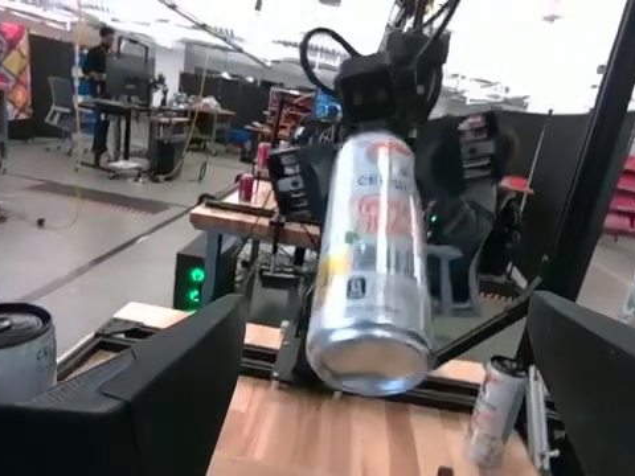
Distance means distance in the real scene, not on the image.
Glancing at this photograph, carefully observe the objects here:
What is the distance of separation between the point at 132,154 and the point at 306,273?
3994 mm

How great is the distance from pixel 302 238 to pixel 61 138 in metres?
5.35

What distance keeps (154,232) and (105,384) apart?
13.861ft

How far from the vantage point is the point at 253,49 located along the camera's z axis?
16.918ft

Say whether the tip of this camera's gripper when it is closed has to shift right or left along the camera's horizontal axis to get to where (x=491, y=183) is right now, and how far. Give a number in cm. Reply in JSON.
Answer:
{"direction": "right", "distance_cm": 11.9}

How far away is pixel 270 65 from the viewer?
17.375ft

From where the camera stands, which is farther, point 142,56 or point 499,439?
point 142,56

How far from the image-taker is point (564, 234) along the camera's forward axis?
25.04 inches

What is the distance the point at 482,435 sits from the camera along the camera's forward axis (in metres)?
0.60

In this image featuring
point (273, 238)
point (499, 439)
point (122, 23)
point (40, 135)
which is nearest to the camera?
point (499, 439)

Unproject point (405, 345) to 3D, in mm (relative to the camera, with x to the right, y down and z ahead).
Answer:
(37, 45, 178)

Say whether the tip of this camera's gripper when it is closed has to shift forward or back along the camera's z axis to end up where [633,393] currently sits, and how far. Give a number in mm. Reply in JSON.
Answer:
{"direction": "back", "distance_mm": 41}

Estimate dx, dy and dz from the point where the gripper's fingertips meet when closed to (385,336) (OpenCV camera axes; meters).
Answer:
(0.011, 0.021, 0.069)

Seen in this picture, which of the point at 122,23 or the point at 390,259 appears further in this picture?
the point at 122,23

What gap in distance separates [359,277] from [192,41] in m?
5.82

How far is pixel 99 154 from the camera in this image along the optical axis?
5542 millimetres

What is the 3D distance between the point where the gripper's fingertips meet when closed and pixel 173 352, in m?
0.05

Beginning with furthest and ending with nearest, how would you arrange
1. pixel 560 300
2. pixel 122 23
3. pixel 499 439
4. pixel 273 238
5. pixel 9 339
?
pixel 122 23, pixel 273 238, pixel 499 439, pixel 9 339, pixel 560 300

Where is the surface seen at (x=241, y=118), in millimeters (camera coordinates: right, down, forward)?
(-968, -1540, 5597)

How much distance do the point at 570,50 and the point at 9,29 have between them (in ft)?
20.57

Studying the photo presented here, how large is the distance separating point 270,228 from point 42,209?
3265 mm

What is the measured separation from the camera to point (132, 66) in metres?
5.25

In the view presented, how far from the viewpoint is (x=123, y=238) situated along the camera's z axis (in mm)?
3731

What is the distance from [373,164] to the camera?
0.25 meters

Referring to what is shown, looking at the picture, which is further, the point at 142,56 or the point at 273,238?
the point at 142,56

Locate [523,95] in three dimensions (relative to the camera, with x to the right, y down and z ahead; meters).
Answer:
(2.297, -1.588, 4.630)

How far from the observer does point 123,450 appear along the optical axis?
6.0 cm
